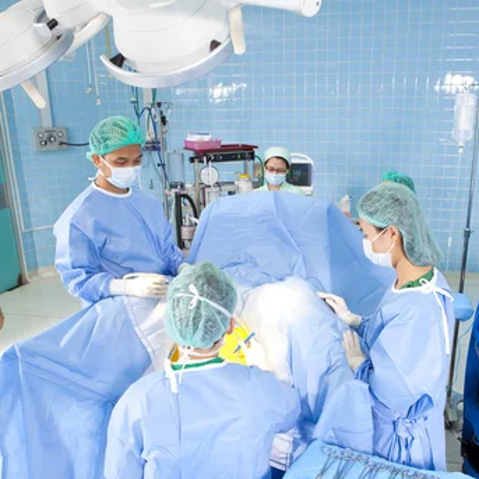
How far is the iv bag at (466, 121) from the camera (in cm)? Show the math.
Edges: (466, 90), (462, 146)
Physical size ≈ 29.6 cm
Size in the image = √((466 - 462)² + (146 - 90)²) = 56 px
Focal length ≈ 580 px
Depth = focal length × physical size / size in the image = 580 × 29.6 / 56 = 306.6 cm
